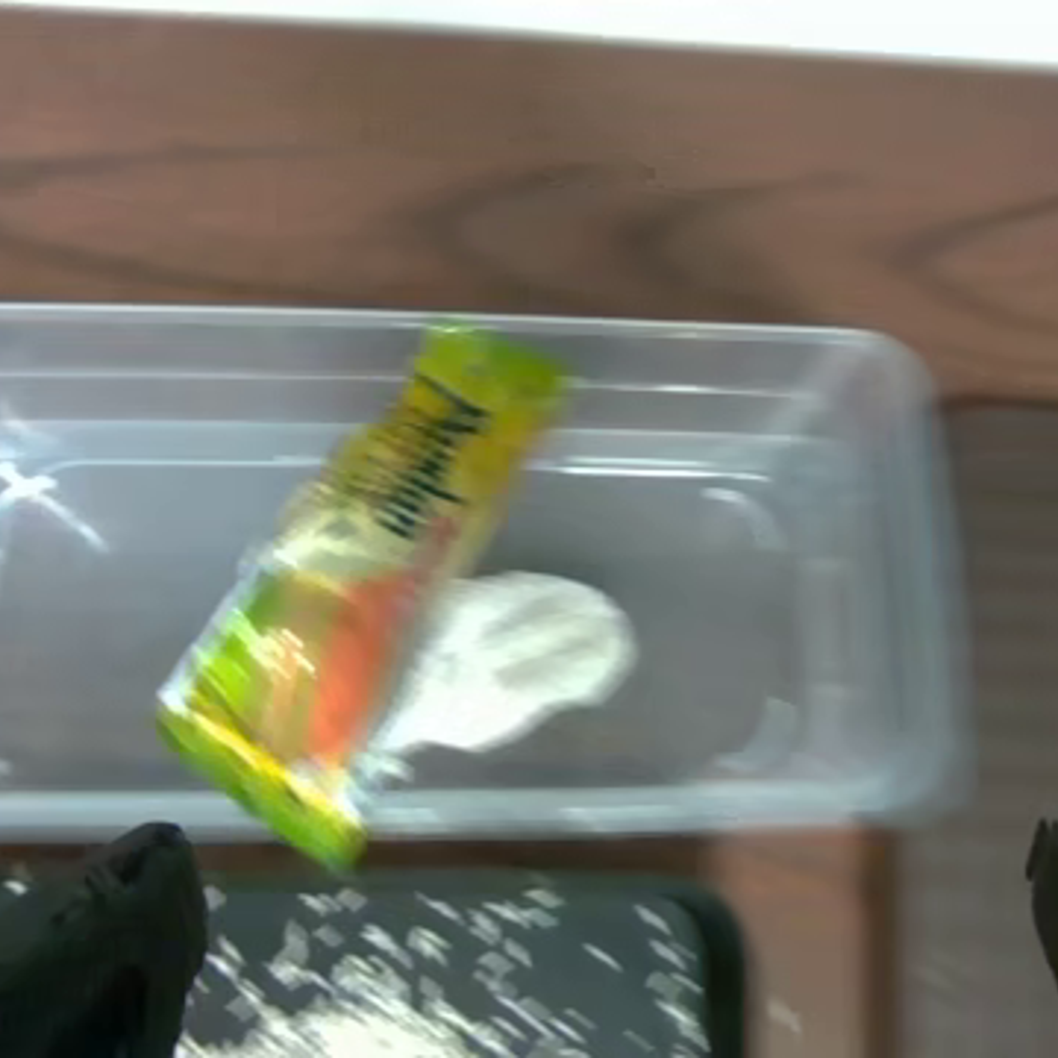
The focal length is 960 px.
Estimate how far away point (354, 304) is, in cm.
37.8
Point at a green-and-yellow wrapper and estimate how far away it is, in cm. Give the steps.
Position in the image: (271, 695)
Edge pixels: (244, 803), (460, 327)
Apparent span = √((460 - 244)² + (803 - 327)²) = 523 px
Actual span ≈ 13.4 cm
Distance = focal length · actual span / apparent span = 960 · 13.4 / 523 = 24.6 cm
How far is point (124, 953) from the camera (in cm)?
8.4
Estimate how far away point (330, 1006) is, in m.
0.302
